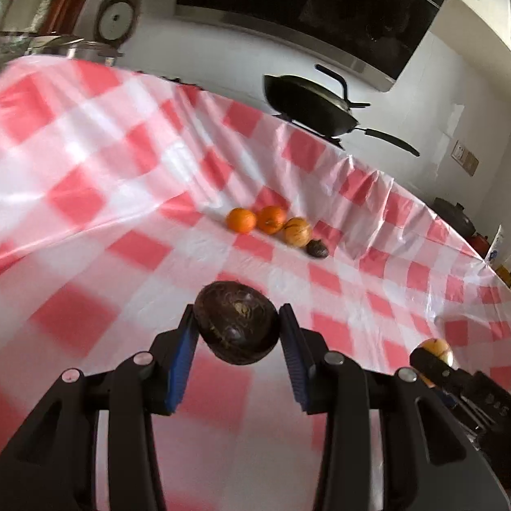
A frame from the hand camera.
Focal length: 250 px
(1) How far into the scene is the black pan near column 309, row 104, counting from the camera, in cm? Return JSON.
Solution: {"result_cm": 53.9}
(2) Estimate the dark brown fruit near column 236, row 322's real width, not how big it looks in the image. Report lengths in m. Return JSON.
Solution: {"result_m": 0.036}
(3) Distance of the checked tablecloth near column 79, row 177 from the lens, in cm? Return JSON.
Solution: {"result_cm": 21.0}
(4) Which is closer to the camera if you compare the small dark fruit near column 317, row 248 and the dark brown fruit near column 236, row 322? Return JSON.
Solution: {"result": "dark brown fruit"}
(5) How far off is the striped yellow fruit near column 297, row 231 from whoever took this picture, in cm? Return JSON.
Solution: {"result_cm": 37.6}
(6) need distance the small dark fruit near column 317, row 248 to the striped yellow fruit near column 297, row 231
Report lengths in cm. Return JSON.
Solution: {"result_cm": 4.8}
